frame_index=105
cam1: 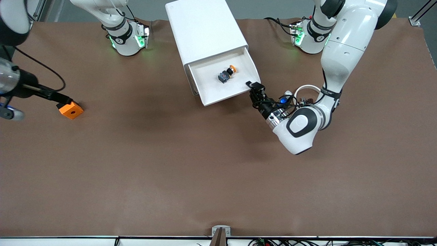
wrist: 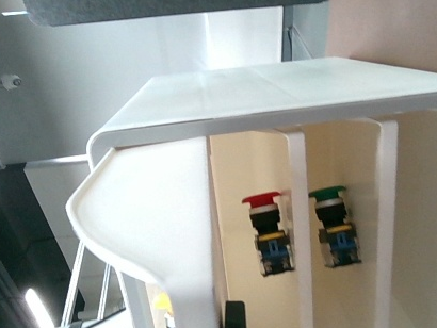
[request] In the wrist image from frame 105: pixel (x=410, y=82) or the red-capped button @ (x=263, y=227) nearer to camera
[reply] Pixel (x=410, y=82)
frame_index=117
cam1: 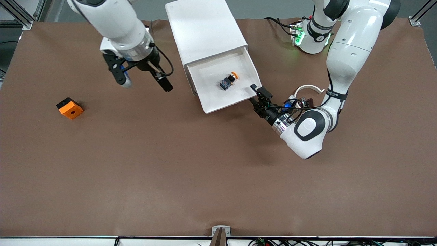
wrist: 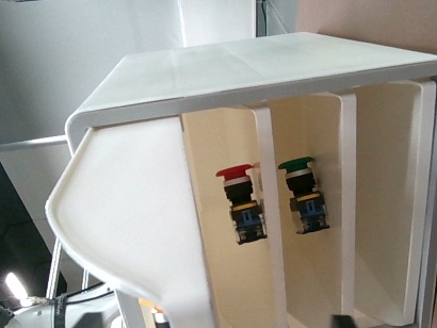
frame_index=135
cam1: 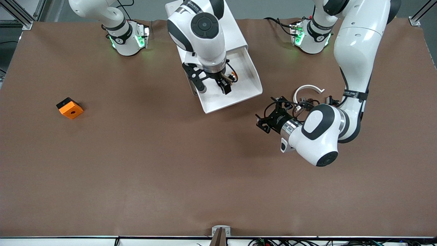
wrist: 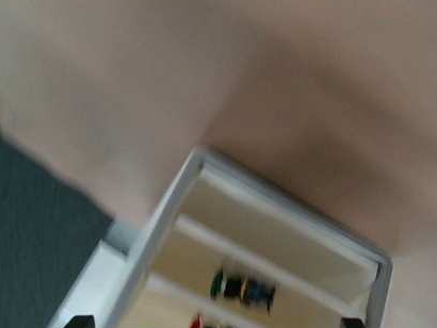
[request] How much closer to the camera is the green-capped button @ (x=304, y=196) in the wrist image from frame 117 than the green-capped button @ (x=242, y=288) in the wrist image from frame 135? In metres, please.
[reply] 0.08 metres
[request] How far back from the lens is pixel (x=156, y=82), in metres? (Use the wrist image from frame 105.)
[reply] 0.51 metres
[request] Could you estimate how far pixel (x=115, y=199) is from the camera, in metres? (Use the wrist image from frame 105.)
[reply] 0.18 metres
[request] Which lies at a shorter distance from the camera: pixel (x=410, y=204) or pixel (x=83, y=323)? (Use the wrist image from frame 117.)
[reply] Pixel (x=83, y=323)
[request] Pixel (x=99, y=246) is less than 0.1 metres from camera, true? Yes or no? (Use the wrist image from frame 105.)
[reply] No
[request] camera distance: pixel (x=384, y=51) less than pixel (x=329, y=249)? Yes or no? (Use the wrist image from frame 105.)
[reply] No
